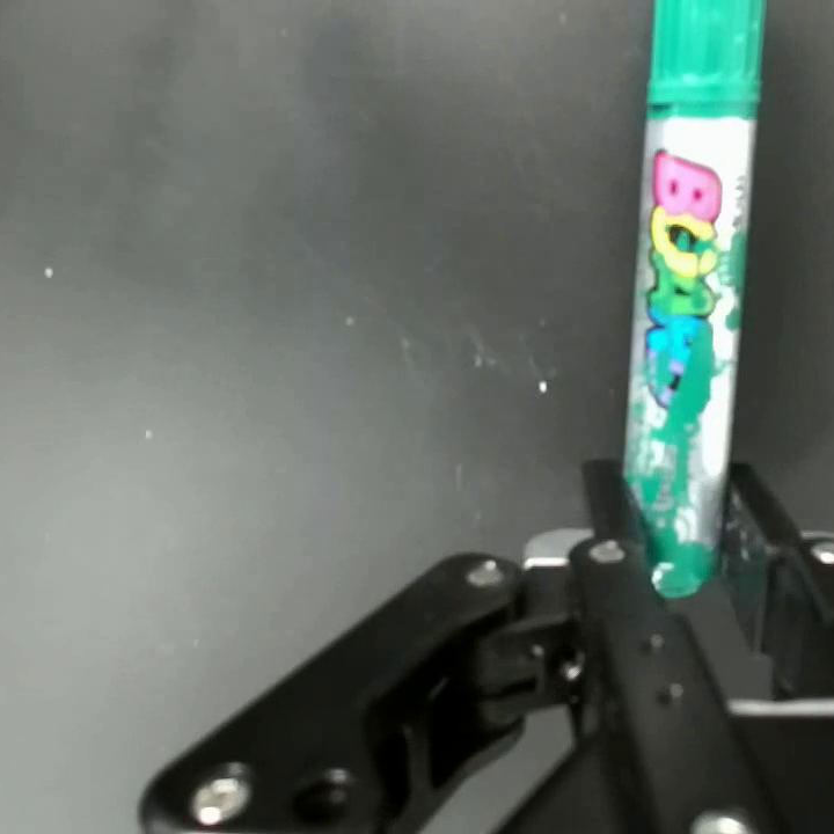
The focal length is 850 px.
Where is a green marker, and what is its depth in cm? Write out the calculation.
Location: (697, 268)
Edge pixels: (635, 293), (741, 301)
Apparent span = √((741 - 635)² + (301 - 293)²) = 106 px
True span ≈ 1.8 cm
Depth = focal length × true span / apparent span = 850 × 1.8 / 106 = 14.4 cm
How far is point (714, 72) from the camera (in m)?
0.136
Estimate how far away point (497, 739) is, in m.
0.122
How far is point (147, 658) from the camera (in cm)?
21.3
